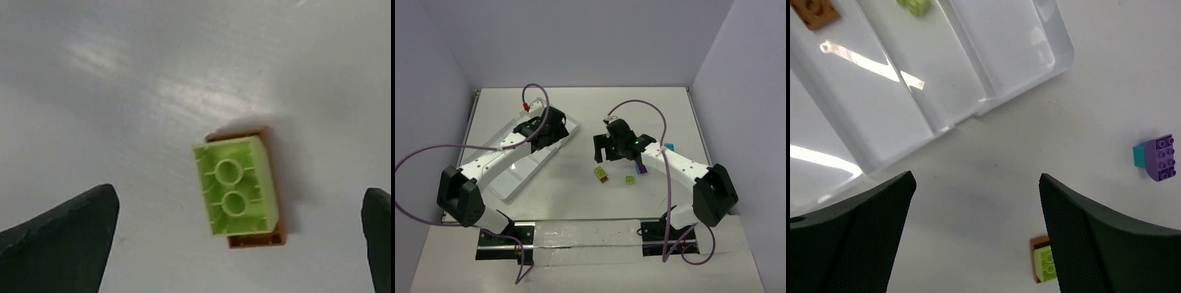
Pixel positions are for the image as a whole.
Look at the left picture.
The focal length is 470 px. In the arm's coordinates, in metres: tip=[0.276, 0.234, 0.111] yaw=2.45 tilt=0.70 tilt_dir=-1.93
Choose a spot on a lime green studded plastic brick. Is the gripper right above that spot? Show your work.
Lime green studded plastic brick: pixel (236, 187)
Going straight down, the gripper lands at: (295, 137)
Error right in the picture ≈ -0.023 m
Error up in the picture ≈ -0.021 m
Picture right, in the arm's axes = (cos(yaw), sin(yaw)) = (cos(2.45), sin(2.45)) = (-0.770, 0.638)
Picture up, in the arm's axes = (-sin(yaw), cos(yaw)) = (-0.638, -0.770)
Move = error right · picture right + error up · picture up = -0.023 · (-0.770, 0.638) + (-0.021) · (-0.638, -0.770) = (0.031, 0.001) m
New position = tip + move = (0.276, 0.234) + (0.031, 0.001) = (0.307, 0.235) m
Distance to move = √(0.031² + 0.001²) = 0.031 m
Lined up (within 0.02 m)? 0.031 ≥ 0.02, so no
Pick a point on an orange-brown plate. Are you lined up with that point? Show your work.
Orange-brown plate: pixel (258, 240)
Going straight down, the gripper lands at: (295, 137)
Error right in the picture ≈ -0.018 m
Error up in the picture ≈ -0.058 m
Picture right, in the arm's axes = (cos(yaw), sin(yaw)) = (cos(2.45), sin(2.45)) = (-0.770, 0.638)
Picture up, in the arm's axes = (-sin(yaw), cos(yaw)) = (-0.638, -0.770)
Move = error right · picture right + error up · picture up = -0.018 · (-0.770, 0.638) + (-0.058) · (-0.638, -0.770) = (0.051, 0.033) m
New position = tip + move = (0.276, 0.234) + (0.051, 0.033) = (0.327, 0.267) m
Distance to move = √(0.051² + 0.033²) = 0.061 m
Lined up (within 0.02 m)? 0.061 ≥ 0.02, so no
